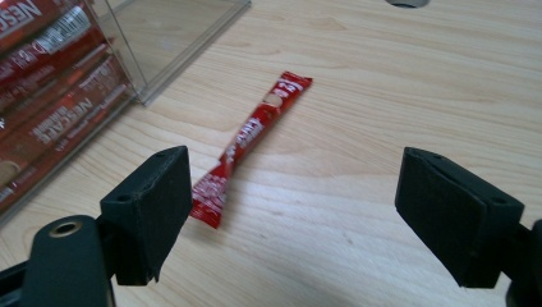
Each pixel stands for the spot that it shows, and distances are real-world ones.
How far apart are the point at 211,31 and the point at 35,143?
18.2 centimetres

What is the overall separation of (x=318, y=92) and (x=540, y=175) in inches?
5.98

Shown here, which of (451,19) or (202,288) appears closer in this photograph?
(202,288)

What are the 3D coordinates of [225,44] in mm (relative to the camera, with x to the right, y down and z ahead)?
(-45, -108, 275)

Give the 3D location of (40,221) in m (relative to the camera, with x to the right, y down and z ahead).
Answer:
(-0.139, 0.042, 0.167)

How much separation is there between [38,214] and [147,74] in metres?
0.126

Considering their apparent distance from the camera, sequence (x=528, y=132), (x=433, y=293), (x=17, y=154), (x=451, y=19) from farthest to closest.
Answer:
(x=451, y=19)
(x=528, y=132)
(x=17, y=154)
(x=433, y=293)

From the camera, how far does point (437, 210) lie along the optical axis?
79 millimetres

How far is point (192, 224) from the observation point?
6.34 inches

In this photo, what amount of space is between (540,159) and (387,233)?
118mm

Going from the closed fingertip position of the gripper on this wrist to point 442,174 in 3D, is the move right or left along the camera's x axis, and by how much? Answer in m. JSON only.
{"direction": "right", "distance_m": 0.040}

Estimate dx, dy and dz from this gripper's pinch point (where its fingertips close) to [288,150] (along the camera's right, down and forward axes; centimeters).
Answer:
(0.3, -0.9, 7.8)

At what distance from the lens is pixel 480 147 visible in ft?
0.607

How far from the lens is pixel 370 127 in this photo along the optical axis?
7.88 inches

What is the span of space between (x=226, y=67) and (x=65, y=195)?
0.158m

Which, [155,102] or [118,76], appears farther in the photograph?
[155,102]

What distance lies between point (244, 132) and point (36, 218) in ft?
0.451

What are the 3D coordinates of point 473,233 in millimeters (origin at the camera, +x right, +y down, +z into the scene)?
(50, 20, 67)

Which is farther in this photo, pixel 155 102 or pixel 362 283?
pixel 155 102

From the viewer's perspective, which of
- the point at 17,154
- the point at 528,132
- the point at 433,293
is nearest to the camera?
the point at 433,293

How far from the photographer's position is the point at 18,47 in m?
0.146

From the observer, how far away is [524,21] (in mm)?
275

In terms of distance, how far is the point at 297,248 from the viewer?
0.150 metres

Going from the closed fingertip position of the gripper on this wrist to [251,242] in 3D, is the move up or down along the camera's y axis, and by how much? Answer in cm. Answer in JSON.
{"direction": "down", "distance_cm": 4.3}

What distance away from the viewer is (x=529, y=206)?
0.158 m

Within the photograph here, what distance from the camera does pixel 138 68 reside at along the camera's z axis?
20.7 cm

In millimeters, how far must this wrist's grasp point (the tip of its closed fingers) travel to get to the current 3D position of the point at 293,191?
62
